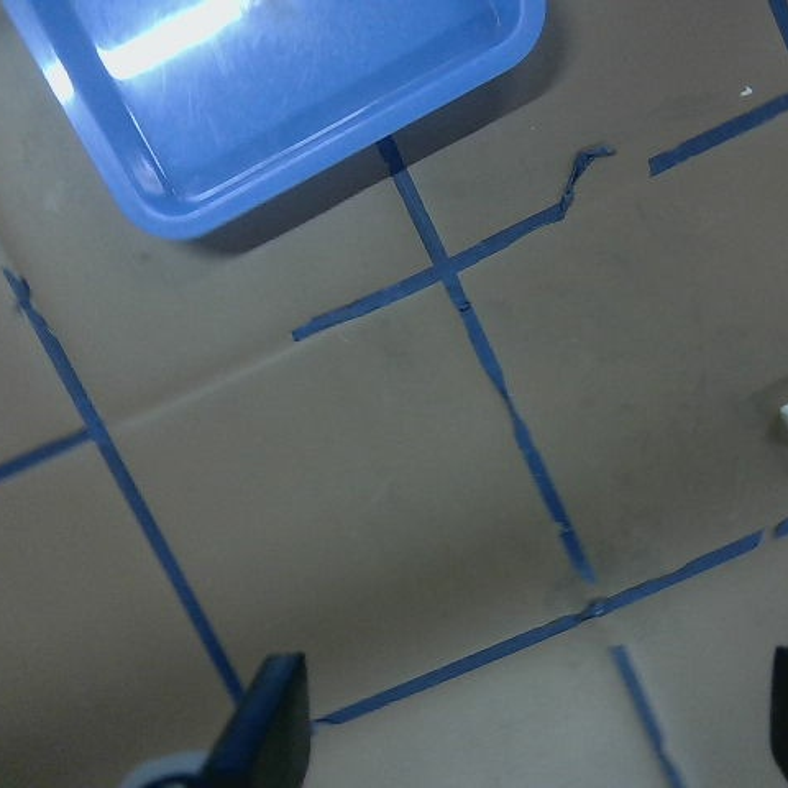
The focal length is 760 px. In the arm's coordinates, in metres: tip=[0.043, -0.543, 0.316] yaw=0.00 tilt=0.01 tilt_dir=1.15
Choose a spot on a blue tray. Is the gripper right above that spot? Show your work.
Blue tray: pixel (204, 105)
Going straight down, the gripper lands at: (498, 436)
Gap right in the picture: about -0.167 m
Gap up in the picture: about 0.200 m
Picture right, in the arm's axes = (cos(yaw), sin(yaw)) = (cos(0.00), sin(0.00)) = (1.000, 0.000)
Picture up, in the arm's axes = (-sin(yaw), cos(yaw)) = (0.000, 1.000)
Move = gap right * picture right + gap up * picture up = -0.167 * (1.000, 0.000) + 0.200 * (0.000, 1.000) = (-0.167, 0.200) m
New position = tip + move = (0.043, -0.543) + (-0.167, 0.200) = (-0.124, -0.343) m
Distance to move = sqrt((-0.167)^2 + 0.200^2) = 0.261 m
Lined up (within 0.02 m)? 0.261 >= 0.02, so no
